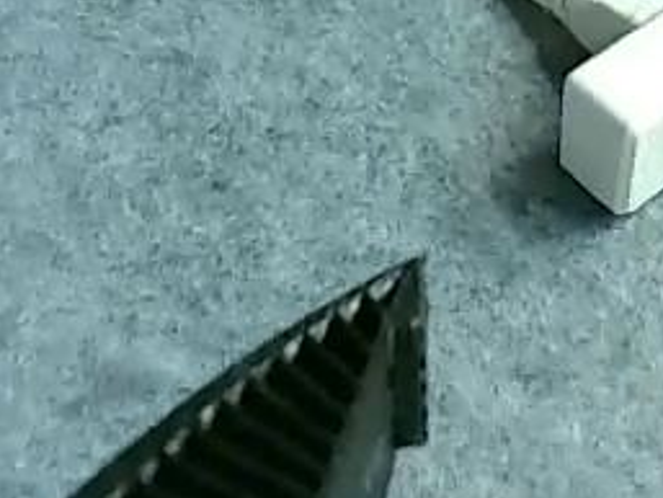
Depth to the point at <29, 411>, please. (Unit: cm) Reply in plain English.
Its depth is about 21.3 centimetres.
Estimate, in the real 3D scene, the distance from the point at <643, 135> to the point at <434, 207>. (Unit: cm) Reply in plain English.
Straight line: 4.5 centimetres.
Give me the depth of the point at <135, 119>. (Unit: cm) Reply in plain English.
The depth is 23.9 centimetres.
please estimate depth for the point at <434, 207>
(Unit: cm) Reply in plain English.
Looks like 23.3 centimetres.
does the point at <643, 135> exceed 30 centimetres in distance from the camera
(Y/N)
N
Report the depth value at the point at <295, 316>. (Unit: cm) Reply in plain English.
22.2 centimetres from the camera.
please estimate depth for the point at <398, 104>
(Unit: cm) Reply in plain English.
About 24.4 centimetres.
